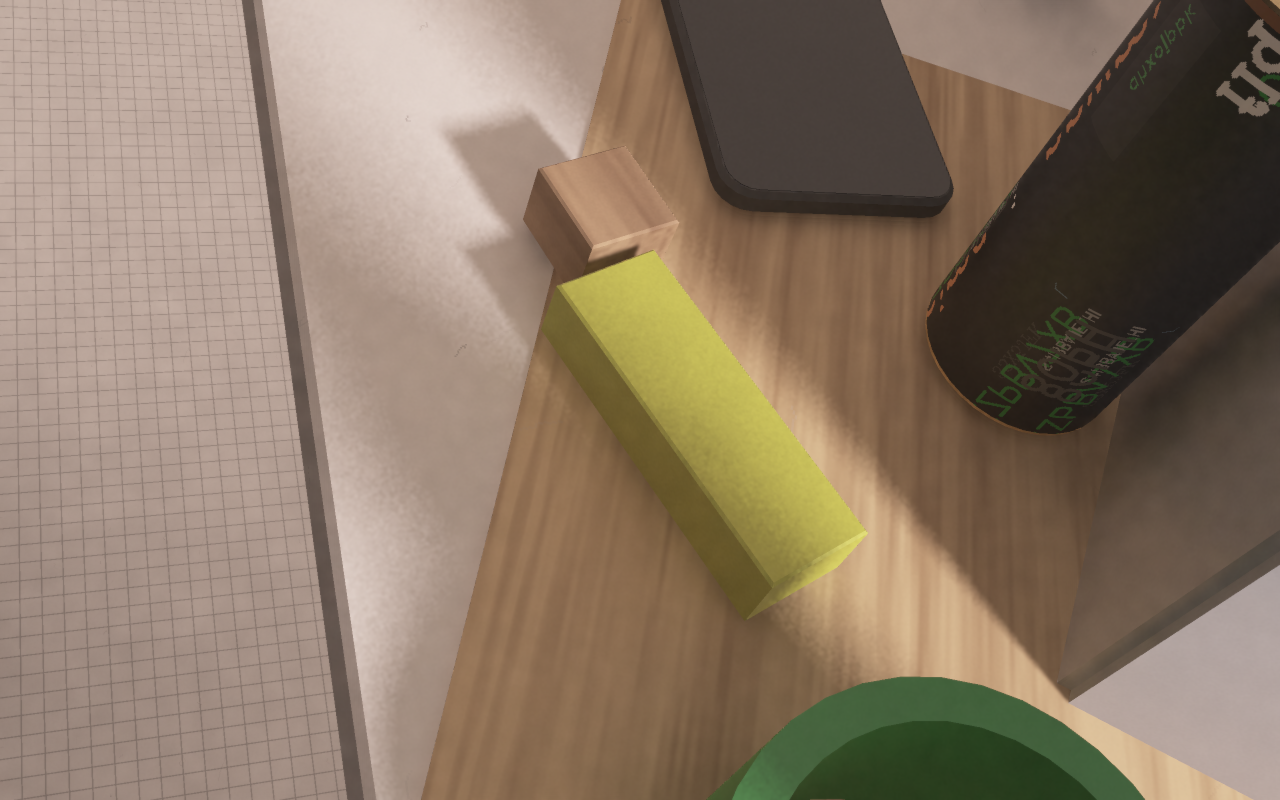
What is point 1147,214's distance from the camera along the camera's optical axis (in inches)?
10.68

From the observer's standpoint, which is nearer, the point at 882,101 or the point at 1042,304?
the point at 1042,304

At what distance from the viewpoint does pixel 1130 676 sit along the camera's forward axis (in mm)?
281

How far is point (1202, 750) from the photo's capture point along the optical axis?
29.0cm

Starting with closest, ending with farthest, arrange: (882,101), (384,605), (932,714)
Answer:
(932,714) → (384,605) → (882,101)

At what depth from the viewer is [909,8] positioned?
0.43m

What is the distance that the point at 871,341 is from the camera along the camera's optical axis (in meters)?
0.34

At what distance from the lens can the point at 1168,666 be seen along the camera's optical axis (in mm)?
273

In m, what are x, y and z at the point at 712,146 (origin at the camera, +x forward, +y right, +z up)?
(0.354, 0.020, 0.069)

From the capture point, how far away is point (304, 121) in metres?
0.33

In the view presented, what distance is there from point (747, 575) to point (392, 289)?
108mm

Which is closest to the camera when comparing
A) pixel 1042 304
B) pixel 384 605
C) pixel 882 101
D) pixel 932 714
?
pixel 932 714

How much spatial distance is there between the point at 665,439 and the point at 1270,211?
132mm

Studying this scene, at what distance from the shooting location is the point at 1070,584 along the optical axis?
0.32m

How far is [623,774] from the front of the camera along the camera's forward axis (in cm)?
26.0

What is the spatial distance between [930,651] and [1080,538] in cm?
5.7

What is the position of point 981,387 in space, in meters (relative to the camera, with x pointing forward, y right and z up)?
(0.327, 0.086, 0.003)

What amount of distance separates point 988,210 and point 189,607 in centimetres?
69.2

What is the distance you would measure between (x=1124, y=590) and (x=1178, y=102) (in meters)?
0.11

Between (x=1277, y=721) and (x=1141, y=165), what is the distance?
0.12m

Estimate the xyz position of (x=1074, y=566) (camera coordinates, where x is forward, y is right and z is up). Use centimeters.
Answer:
(31.9, 10.6, -4.1)

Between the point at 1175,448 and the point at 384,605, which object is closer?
the point at 384,605
